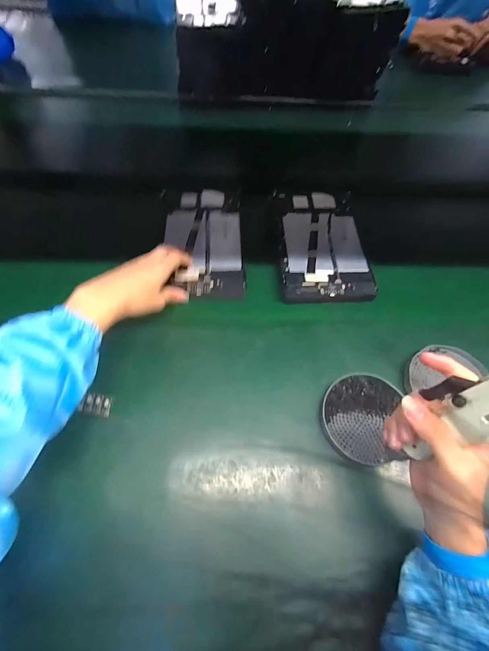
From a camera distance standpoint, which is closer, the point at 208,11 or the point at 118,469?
the point at 118,469

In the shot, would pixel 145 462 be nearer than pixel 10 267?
Yes

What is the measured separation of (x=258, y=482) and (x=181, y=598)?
0.157m

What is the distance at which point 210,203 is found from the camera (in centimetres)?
59.7

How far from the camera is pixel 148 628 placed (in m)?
0.347

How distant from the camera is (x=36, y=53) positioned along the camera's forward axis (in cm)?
89.7

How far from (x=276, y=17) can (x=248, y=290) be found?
23.50 inches

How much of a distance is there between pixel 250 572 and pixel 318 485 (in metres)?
0.137

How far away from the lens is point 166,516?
1.316ft

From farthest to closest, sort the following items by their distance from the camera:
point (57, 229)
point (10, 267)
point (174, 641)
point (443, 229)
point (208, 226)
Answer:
point (443, 229), point (57, 229), point (10, 267), point (208, 226), point (174, 641)

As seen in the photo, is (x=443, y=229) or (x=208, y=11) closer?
(x=208, y=11)

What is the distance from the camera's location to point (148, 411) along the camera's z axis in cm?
43.7

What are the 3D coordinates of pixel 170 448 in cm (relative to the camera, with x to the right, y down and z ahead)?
(-10.0, 16.7, 43.2)

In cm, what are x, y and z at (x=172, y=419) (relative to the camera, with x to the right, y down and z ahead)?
(-10.0, 13.1, 44.5)

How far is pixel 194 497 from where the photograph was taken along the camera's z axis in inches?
16.45

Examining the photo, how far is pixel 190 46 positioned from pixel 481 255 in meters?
1.042

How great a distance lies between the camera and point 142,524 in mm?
389

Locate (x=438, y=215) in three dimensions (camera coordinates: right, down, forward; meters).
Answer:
(0.764, -0.431, 1.251)

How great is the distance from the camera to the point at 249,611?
370 mm

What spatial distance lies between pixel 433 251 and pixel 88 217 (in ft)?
3.984

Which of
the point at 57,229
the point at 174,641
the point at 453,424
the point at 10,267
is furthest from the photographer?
the point at 57,229

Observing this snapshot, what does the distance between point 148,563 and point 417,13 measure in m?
1.569

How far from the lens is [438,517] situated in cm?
28.0
